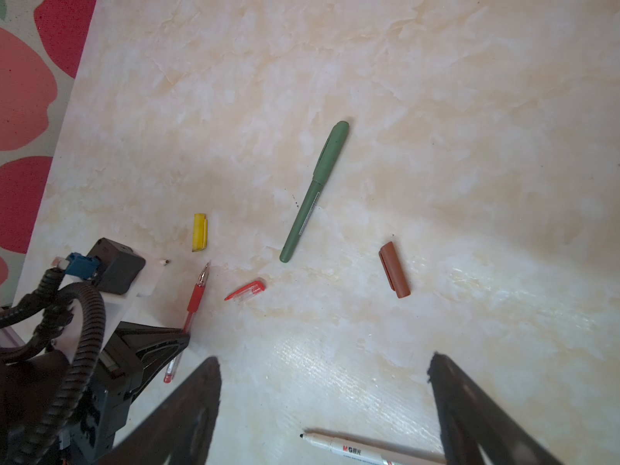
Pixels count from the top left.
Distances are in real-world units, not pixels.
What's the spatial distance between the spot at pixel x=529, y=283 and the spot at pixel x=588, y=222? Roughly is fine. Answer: 53 mm.
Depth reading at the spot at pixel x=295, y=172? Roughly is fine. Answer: 269 mm.
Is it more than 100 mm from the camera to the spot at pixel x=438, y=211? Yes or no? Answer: Yes.
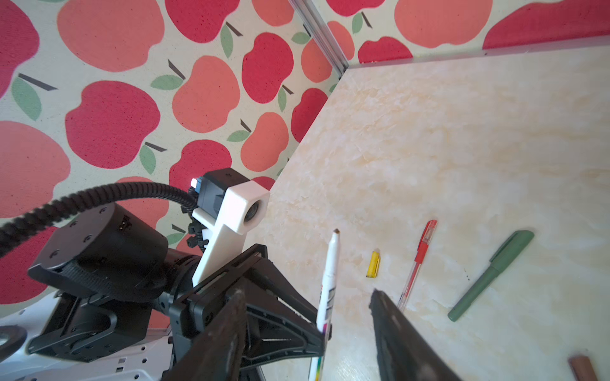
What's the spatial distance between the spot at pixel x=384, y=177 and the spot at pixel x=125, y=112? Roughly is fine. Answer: 577 mm.
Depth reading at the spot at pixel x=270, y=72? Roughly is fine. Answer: 627 mm.
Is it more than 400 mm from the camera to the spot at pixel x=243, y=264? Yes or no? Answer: No.
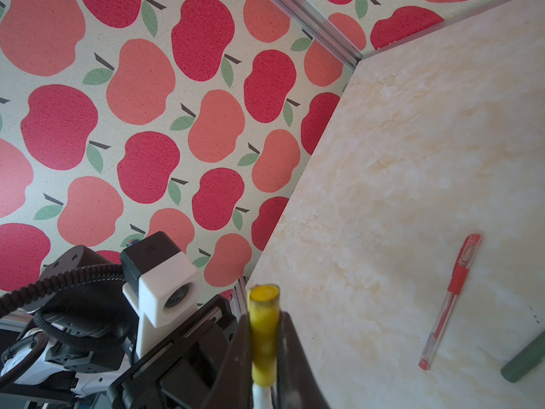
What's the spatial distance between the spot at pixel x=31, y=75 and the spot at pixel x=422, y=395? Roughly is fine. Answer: 845 mm.
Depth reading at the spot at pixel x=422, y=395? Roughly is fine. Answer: 260 mm.
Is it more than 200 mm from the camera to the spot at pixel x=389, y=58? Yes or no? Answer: Yes.
